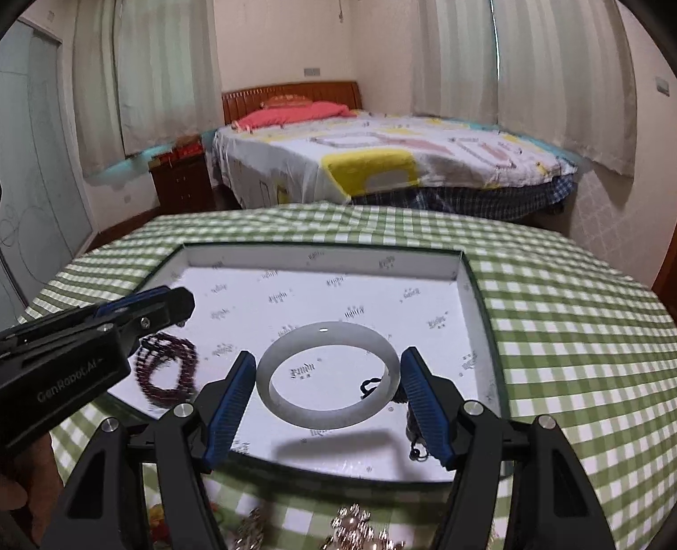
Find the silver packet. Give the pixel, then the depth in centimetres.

no silver packet visible

How far is point [322, 57] from point [341, 135], in centimetres?

219.8

Of point [469, 442] and point [253, 279], which sits deeper in the scene?

point [253, 279]

Does the photo show a bed?

yes

